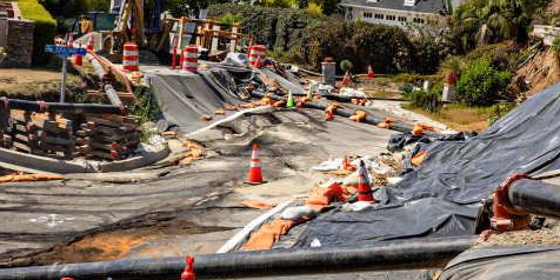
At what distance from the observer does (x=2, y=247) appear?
10.5m

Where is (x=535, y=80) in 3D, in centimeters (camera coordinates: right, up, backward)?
(1006, 234, -2966)

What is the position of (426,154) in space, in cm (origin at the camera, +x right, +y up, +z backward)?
(297, -30, -1525)

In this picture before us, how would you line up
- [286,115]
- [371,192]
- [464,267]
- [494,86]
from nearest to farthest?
[464,267] < [371,192] < [286,115] < [494,86]

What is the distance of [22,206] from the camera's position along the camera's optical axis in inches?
505

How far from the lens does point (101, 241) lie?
11122 mm

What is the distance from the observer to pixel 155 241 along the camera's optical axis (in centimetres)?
1125

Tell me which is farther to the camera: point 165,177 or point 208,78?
point 208,78

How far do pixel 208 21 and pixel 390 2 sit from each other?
28616 mm

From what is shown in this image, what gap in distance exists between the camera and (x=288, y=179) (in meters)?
16.3

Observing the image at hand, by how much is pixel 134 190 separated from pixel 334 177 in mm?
4363

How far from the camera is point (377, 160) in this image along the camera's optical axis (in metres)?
17.2

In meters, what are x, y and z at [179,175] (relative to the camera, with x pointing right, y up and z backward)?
(-2.21, -0.79, -16.40)

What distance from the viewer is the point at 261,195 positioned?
47.9ft

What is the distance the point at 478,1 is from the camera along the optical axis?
39519 mm

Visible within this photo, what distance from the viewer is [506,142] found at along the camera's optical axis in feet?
47.6

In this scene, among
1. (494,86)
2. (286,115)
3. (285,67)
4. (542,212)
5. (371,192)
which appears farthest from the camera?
(285,67)

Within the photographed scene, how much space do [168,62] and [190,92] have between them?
708 cm

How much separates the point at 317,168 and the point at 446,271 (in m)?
12.2

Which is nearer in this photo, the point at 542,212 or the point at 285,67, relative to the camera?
the point at 542,212

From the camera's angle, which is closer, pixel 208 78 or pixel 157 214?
pixel 157 214

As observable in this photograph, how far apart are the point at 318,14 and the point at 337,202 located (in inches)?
1291

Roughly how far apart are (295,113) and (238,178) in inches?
313
